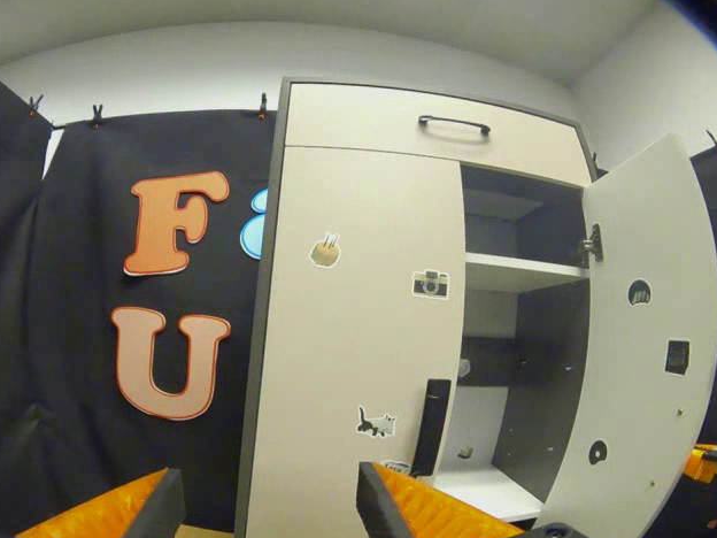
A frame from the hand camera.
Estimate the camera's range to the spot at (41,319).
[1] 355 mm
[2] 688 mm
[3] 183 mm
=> [2]
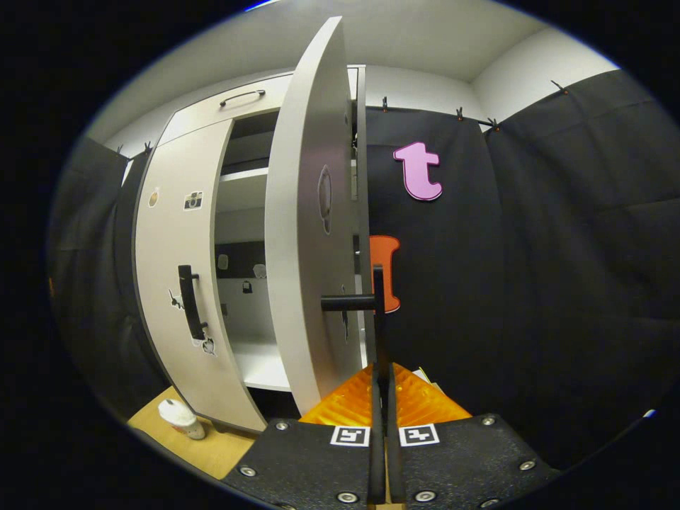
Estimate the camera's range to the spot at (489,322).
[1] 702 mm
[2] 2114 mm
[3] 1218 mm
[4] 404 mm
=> [4]
